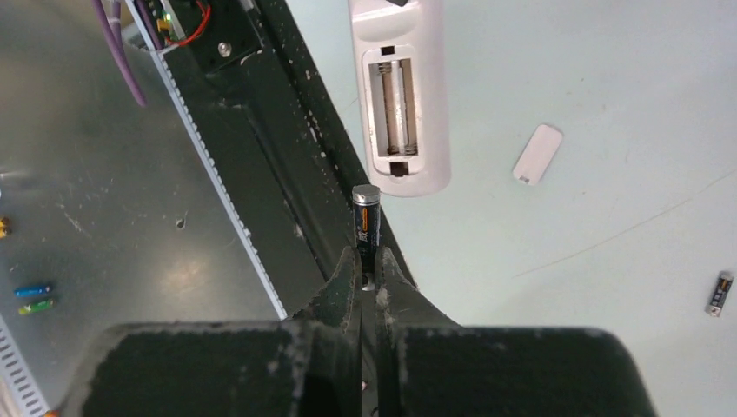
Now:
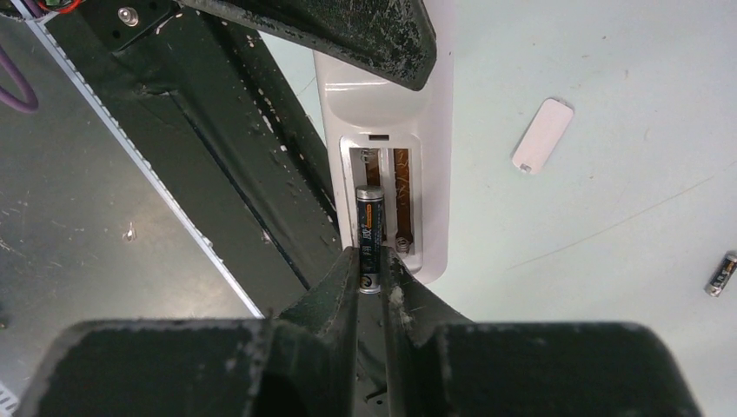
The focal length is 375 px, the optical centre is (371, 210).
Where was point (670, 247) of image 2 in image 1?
[664, 263]
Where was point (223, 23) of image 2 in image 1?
[290, 62]
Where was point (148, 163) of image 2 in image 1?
[212, 161]
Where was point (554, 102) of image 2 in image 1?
[546, 127]
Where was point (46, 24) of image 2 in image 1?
[164, 54]
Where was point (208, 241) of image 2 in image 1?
[247, 232]
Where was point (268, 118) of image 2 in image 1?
[314, 131]
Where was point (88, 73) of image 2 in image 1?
[184, 89]
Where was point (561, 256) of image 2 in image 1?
[561, 267]
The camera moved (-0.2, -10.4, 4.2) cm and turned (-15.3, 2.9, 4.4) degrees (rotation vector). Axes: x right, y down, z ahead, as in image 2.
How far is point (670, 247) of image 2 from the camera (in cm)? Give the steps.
In image 1: (664, 263)
Lens distortion: small
Corrected for the turn = (664, 263) rotated by (15.3, -2.9, -4.4) degrees = (635, 141)
Parallax in y = 141 - 247 = -106 px
Pixels from centre = 141 - 210 = -69 px
Depth = (focal length × move down - pixels from centre × move ahead) / parallax = (375 × (-10.4) - (-69) × 4.2) / (-106) = (-3900 - (-289.8)) / (-106) = -3610.2 / (-106) = 34.1 cm
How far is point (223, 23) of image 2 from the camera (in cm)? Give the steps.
In image 1: (290, 62)
Lens distortion: small
Corrected for the turn = (290, 62) rotated by (15.3, -2.9, -4.4) degrees = (238, -65)
Parallax in y = -65 - 23 = -88 px
Pixels from centre = -65 - 210 = -275 px
Depth = (focal length × move down - pixels from centre × move ahead) / parallax = (375 × (-10.4) - (-275) × 4.2) / (-88) = (-3900 - (-1155)) / (-88) = -2745 / (-88) = 31.2 cm
